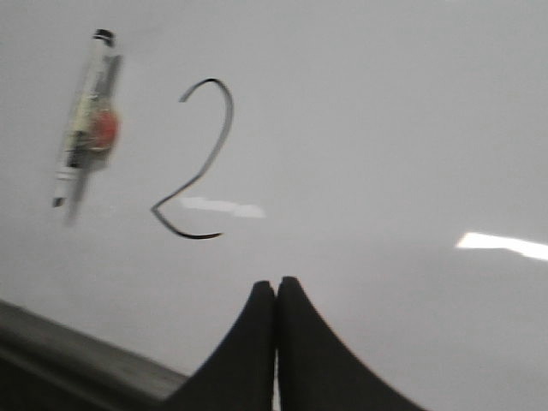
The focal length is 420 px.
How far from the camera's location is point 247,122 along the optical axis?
28.3 cm

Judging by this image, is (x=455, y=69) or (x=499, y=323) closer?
(x=499, y=323)

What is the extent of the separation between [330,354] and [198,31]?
0.29 metres

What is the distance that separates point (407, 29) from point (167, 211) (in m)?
0.20

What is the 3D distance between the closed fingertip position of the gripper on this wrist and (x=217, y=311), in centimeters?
16.6

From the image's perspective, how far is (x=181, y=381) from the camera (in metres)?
0.27

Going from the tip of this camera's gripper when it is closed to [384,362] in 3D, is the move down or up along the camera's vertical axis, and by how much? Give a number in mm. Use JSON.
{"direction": "down", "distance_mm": 57}

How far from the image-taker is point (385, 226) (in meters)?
0.23

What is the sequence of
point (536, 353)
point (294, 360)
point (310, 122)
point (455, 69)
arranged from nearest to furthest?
1. point (294, 360)
2. point (536, 353)
3. point (455, 69)
4. point (310, 122)

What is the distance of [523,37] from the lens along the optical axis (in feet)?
0.71

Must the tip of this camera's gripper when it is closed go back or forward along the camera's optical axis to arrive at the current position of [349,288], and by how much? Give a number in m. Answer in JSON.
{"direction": "forward", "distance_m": 0.121}

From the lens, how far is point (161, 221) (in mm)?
303

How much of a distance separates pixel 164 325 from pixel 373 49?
224mm

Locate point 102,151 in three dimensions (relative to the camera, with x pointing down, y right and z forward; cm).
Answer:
(-3.7, -14.1, 34.0)

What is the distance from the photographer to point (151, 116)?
32.3 cm

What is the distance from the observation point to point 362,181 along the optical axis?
24.4cm

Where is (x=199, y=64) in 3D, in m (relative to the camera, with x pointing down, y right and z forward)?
(-0.097, -0.057, 0.308)

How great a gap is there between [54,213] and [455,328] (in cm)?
31.6

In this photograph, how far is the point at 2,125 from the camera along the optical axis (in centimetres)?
40.9

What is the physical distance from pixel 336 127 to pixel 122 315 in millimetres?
202

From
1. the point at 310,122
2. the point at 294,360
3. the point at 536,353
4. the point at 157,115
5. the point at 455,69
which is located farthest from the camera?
the point at 157,115

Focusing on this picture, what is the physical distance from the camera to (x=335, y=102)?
0.26 m

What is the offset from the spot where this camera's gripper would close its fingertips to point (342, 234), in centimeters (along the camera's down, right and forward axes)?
(-1.0, 3.8, 12.7)

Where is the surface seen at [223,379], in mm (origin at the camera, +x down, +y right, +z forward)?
(30, -9, 70)

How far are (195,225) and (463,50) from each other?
196 mm

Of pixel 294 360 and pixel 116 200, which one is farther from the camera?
pixel 116 200
